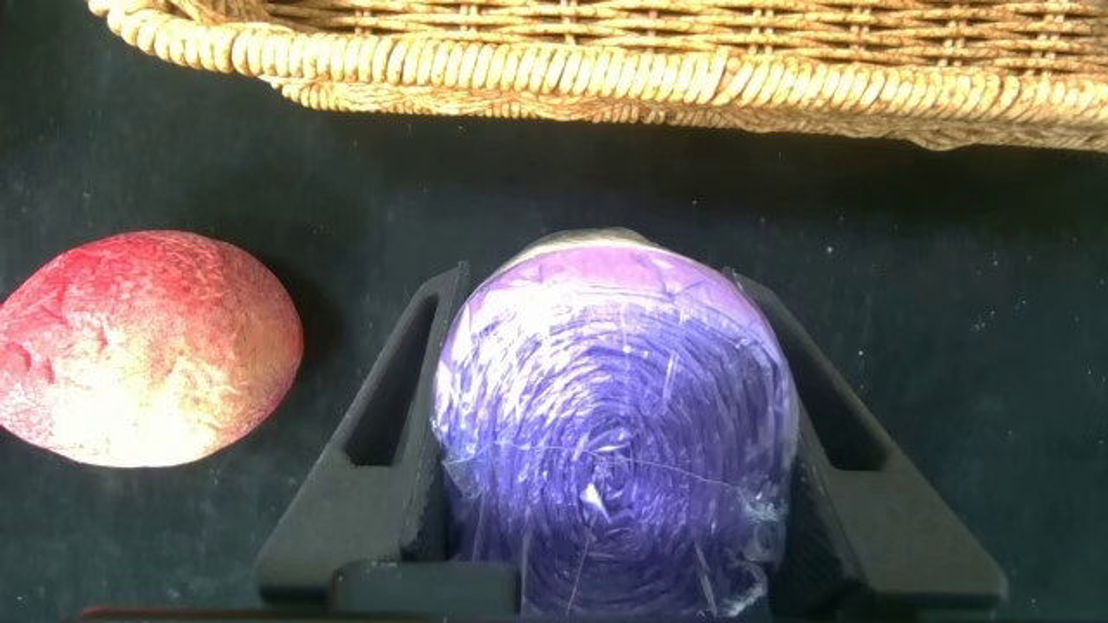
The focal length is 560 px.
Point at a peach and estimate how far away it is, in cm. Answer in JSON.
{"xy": [151, 336], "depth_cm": 13.6}
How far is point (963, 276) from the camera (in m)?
0.185
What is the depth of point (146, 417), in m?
0.139
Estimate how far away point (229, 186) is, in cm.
18.5
